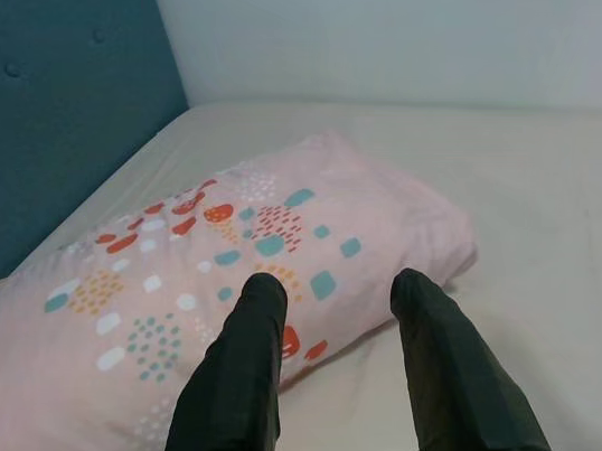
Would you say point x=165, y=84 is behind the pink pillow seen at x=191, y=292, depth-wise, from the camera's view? Yes.
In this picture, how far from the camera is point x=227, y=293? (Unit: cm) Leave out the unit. 44.4
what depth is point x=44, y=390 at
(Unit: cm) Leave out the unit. 39.4
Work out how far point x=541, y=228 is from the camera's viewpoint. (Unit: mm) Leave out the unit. 638
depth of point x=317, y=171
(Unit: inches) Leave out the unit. 21.7
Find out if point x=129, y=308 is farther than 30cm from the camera Yes.
